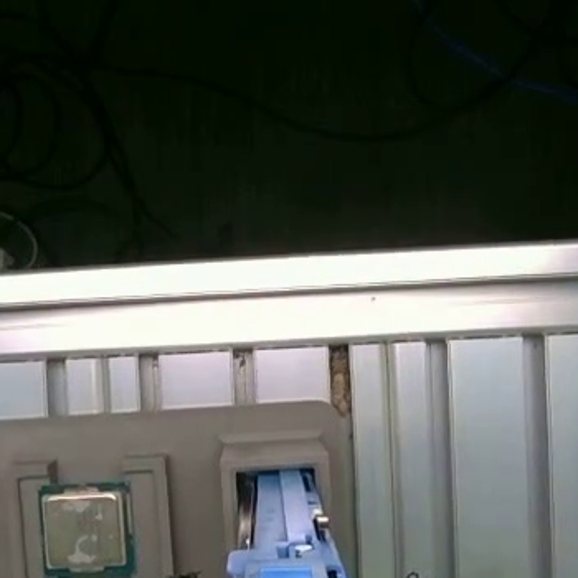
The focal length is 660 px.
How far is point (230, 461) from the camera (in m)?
0.234
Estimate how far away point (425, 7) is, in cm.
106.5
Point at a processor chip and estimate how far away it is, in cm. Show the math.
Position in the image: (83, 517)
Opposite edges: (84, 486), (89, 573)
Size in the image = √((89 - 84)² + (573 - 486)²) = 87 px
True size ≈ 3.5 cm
Depth = focal length · true size / size in the image = 660 · 3.5 / 87 = 26.6 cm
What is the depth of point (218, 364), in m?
0.273
